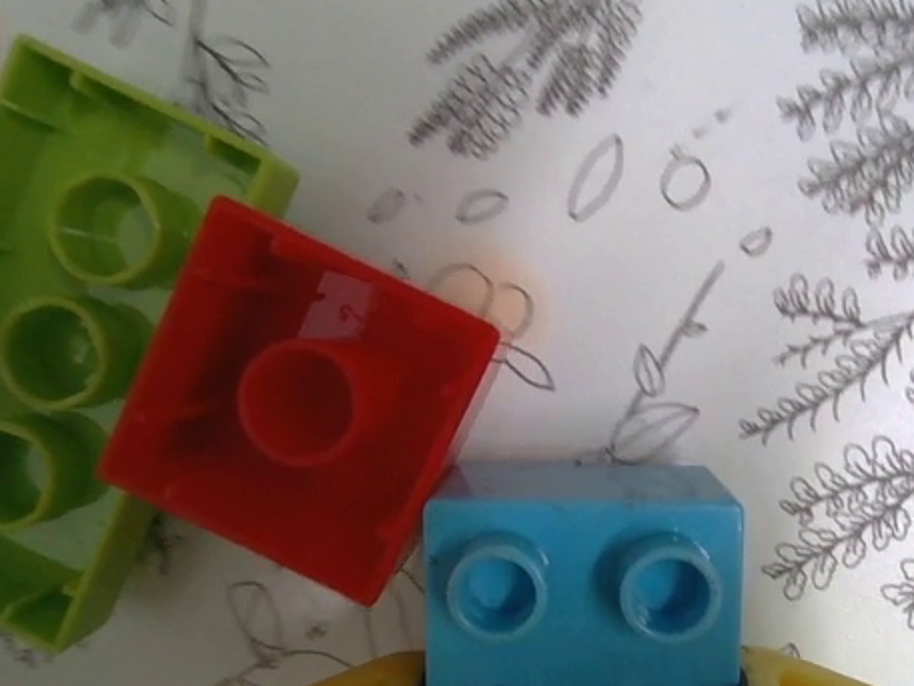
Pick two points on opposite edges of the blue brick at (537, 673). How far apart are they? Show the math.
True size ~ 3.1 cm
Endpoints: (428, 672), (738, 675)
Apparent size = sqrt((738 - 428)**2 + (675 - 672)**2) = 310 px
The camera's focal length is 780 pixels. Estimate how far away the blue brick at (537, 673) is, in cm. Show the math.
Distance from the camera = focal length * true size / apparent size = 780 * 3.1 / 310 = 7.8 cm
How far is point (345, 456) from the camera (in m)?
0.096
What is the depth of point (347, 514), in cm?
9.7
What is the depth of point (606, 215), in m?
0.099
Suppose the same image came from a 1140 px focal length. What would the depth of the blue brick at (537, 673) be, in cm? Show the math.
Distance from the camera = focal length * true size / apparent size = 1140 * 3.1 / 310 = 11.4 cm
